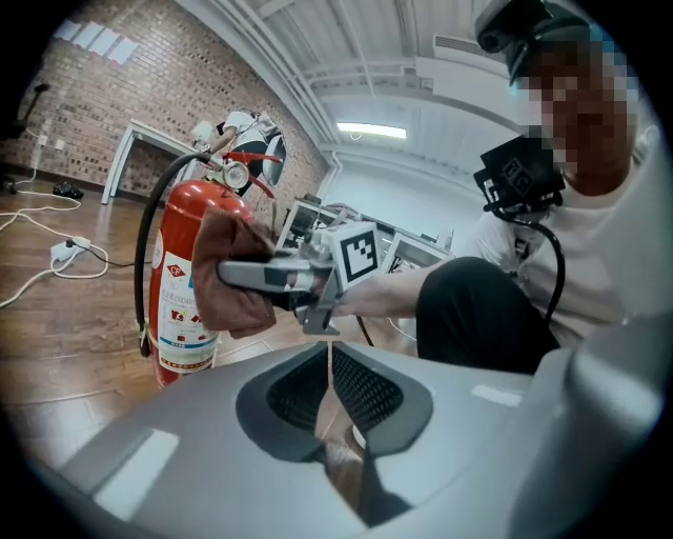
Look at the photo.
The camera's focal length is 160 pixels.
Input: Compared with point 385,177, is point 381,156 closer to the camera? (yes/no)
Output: yes
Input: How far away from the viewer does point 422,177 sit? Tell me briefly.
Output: 251 centimetres, roughly.
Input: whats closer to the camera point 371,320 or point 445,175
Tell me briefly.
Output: Point 371,320 is closest.
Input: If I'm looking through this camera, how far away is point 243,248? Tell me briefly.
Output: I'd say 16 centimetres.
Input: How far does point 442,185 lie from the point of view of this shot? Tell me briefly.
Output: I'd say 246 centimetres.
